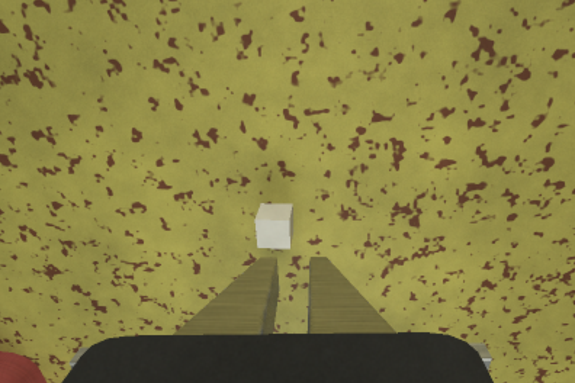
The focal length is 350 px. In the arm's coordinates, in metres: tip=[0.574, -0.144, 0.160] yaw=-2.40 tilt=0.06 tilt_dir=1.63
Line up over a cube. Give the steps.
Cube: pixel (275, 225)
Spot straight below the gripper: (306, 189)
Offset right in the image ≈ -0.016 m
Offset up in the image ≈ -0.013 m
Image right, in the arm's axes = (cos(yaw), sin(yaw)) = (cos(-2.40), sin(-2.40)) = (-0.737, -0.675)
Image up, in the arm's axes = (-sin(yaw), cos(yaw)) = (0.675, -0.737)
Move = offset right · image right + offset up · image up = -0.016 · (-0.737, -0.675) + (-0.013) · (0.675, -0.737) = (0.003, 0.020) m
New position = tip + move = (0.574, -0.144) + (0.003, 0.020) = (0.577, -0.124) m
Distance to move = √(0.003² + 0.020²) = 0.02022 m
Lined up before the move (within 0.02 m)? 0.02022 ≥ 0.02, so no
